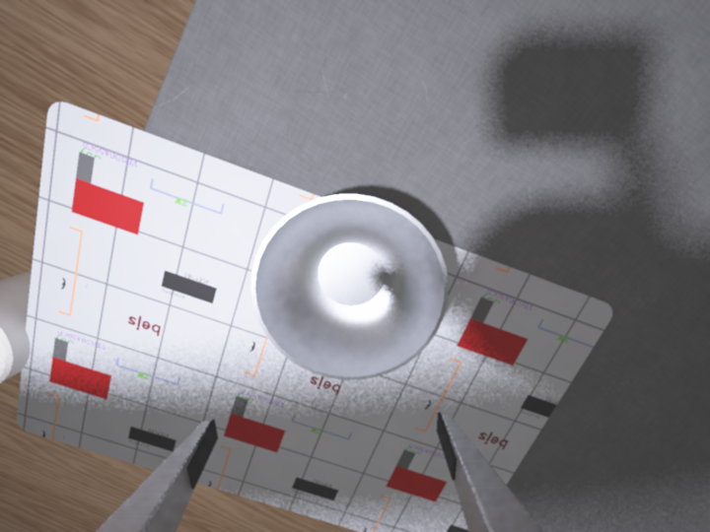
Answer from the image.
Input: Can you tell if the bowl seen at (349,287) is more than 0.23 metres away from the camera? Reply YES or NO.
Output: YES
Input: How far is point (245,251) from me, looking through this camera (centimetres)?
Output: Its depth is about 29.5 centimetres.
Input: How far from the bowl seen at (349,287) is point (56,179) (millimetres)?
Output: They're about 257 millimetres apart.
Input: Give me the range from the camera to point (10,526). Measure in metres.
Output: 1.259 metres from the camera.
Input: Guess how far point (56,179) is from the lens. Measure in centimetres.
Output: 28.3 centimetres, roughly.
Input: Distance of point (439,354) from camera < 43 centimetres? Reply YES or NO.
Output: YES
